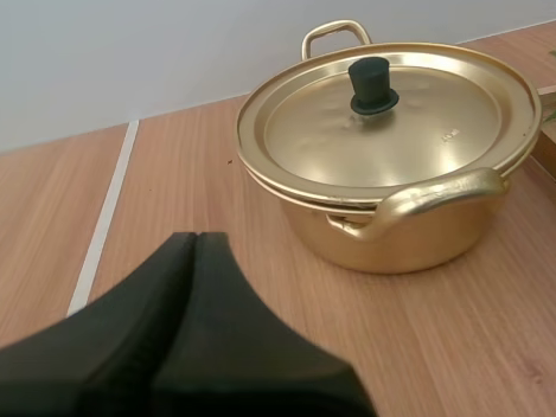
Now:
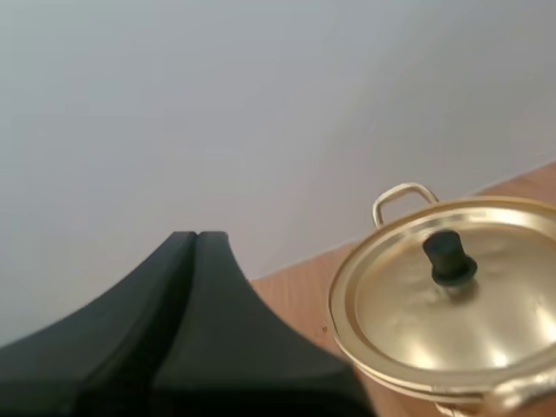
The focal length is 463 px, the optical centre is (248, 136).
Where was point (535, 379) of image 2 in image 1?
[434, 188]
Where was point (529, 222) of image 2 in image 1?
[459, 69]
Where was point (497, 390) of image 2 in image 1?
[393, 197]
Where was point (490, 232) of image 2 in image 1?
[418, 74]
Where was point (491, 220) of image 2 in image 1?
[422, 65]
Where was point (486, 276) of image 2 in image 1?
[405, 108]
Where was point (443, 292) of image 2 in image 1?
[359, 119]
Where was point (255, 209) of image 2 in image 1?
[177, 34]
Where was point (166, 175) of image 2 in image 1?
out of view
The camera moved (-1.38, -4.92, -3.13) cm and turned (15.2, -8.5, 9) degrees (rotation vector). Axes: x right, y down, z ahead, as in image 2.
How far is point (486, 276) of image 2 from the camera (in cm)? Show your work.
Match in image 1: (405, 108)
Lens distortion: small
With the camera's turn undone = (405, 108) rotated by (-15.2, 8.5, -9) degrees = (492, 202)
Disparity in y = 202 − 276 = -74 px
Pixels from centre = 202 − 136 = 66 px
Depth = (focal length × move down − pixels from centre × move ahead) ÷ disparity = (463 × (-4.92) − 66 × (-3.13)) ÷ (-74) = (-2277.96 − (-206.58)) ÷ (-74) = -2071.38 ÷ (-74) = 28.0 cm
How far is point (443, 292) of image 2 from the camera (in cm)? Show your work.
Match in image 1: (359, 119)
Lens distortion: small
With the camera's turn undone = (359, 119) rotated by (-15.2, 8.5, -9) degrees = (444, 221)
Disparity in y = 221 − 292 = -71 px
Pixels from centre = 221 − 136 = 85 px
Depth = (focal length × move down − pixels from centre × move ahead) ÷ disparity = (463 × (-4.92) − 85 × (-3.13)) ÷ (-71) = (-2277.96 − (-266.05)) ÷ (-71) = -2011.91 ÷ (-71) = 28.3 cm
